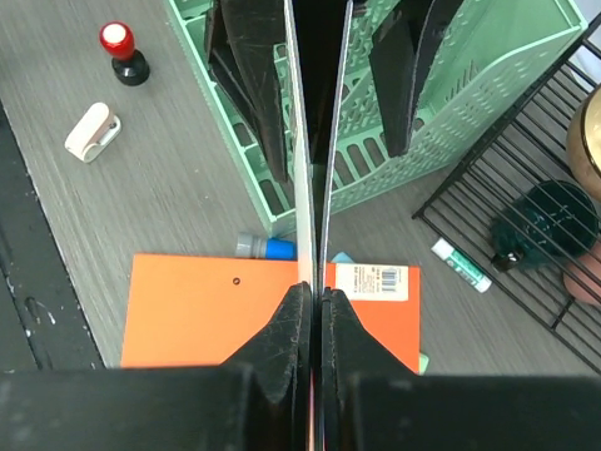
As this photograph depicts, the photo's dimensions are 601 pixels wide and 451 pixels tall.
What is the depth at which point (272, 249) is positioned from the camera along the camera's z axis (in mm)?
550

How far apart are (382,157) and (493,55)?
188 mm

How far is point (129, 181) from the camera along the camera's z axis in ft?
1.928

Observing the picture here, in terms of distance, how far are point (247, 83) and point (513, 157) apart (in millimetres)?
456

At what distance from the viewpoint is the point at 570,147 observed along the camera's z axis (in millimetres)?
436

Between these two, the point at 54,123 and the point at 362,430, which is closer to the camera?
the point at 362,430

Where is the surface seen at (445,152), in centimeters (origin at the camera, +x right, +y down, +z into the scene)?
(16.3, -8.2, 54.7)

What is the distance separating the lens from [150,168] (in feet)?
1.947

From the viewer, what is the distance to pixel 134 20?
25.23 inches

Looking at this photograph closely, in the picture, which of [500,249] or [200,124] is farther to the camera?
[200,124]

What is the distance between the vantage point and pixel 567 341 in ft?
1.855

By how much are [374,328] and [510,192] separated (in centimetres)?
25.8

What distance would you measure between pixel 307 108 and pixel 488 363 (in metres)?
0.508

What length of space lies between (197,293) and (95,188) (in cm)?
17.8

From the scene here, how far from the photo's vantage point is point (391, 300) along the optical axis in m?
0.531

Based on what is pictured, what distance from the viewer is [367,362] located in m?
0.085

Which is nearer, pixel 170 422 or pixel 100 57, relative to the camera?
pixel 170 422

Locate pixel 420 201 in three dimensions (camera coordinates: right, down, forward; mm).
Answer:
(150, -30, 606)

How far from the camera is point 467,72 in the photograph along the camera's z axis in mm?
515

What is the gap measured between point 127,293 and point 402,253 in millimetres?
321

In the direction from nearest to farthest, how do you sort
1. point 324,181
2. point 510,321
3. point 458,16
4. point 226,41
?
point 324,181, point 226,41, point 458,16, point 510,321

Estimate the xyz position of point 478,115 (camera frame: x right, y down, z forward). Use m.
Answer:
(0.171, -0.105, 0.462)

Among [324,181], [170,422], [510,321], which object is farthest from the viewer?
[510,321]
